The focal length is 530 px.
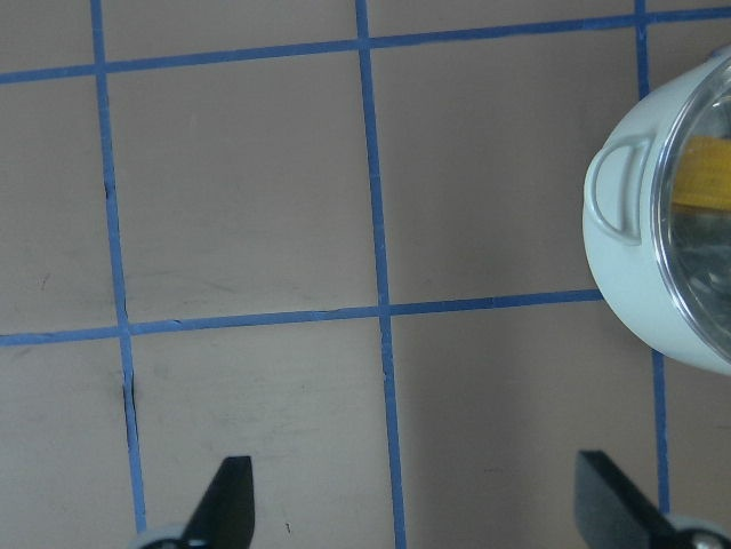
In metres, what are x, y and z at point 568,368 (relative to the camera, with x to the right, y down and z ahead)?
(0.176, 0.085, 0.471)

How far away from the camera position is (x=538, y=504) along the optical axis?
47.7 centimetres

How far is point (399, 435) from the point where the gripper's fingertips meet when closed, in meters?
0.331

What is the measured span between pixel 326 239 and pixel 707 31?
1.244ft

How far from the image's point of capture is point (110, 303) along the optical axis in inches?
19.01

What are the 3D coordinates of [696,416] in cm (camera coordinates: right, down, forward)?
(29.0, 12.8, 46.9)

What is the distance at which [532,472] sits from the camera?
47.6 centimetres

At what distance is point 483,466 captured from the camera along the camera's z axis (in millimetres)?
477

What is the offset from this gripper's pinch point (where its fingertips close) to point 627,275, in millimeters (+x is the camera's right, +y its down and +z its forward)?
(169, -57, 211)

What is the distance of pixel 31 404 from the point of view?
19.24 inches

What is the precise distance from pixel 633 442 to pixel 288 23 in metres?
0.483

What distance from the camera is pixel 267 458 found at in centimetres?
48.3

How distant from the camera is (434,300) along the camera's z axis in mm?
473

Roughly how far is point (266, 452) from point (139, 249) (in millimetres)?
218

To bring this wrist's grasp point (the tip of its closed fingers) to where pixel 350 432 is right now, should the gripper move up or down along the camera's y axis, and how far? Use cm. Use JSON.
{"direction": "down", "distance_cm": 8.6}

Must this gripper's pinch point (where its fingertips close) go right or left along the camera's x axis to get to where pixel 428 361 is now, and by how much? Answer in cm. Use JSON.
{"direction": "right", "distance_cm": 4.1}

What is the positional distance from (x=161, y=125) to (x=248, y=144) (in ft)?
0.265

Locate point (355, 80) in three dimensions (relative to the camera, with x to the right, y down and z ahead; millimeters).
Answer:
(-13, -171, 469)

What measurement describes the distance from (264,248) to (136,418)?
0.196 metres

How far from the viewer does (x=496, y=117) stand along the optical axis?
0.466m

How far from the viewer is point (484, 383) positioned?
0.474 m

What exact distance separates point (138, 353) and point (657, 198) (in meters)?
0.438
